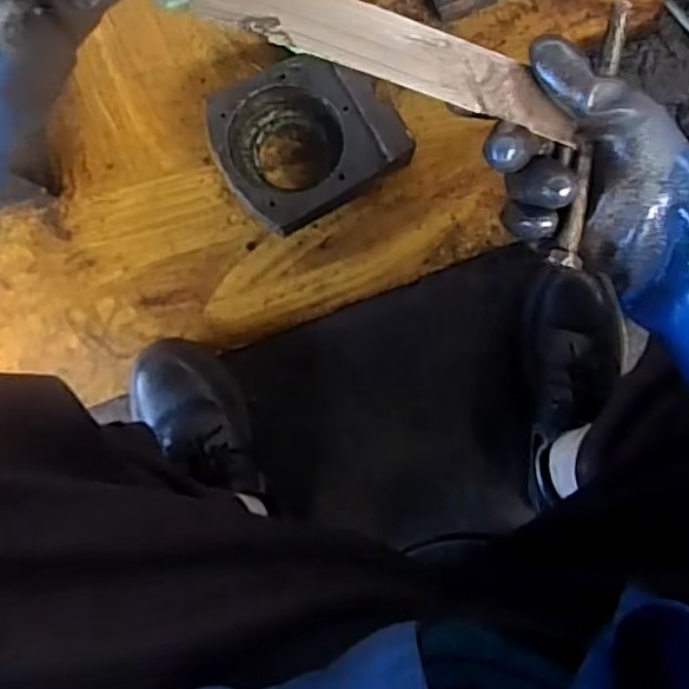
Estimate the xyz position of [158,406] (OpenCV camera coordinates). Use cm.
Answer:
(-18.2, 5.2, 77.6)

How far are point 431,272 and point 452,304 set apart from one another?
0.136ft

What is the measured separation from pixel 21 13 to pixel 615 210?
0.954ft

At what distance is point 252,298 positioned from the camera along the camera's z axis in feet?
2.648

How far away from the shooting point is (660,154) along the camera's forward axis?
1.055 ft

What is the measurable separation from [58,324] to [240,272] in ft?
0.662

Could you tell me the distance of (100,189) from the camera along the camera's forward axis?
82.0cm

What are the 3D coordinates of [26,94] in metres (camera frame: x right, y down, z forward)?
(-0.151, -0.121, 0.344)

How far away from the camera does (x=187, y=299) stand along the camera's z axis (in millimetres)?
814

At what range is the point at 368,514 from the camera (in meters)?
0.827

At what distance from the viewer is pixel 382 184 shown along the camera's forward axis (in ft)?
2.587

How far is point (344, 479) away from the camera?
830 millimetres

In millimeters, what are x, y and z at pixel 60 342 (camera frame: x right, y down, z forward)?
(-300, -13, 827)

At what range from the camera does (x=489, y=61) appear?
1.123 ft

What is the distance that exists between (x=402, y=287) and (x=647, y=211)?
47.2cm

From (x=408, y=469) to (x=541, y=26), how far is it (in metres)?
0.520

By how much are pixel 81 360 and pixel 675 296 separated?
647 millimetres

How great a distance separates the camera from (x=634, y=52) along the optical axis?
0.708 meters
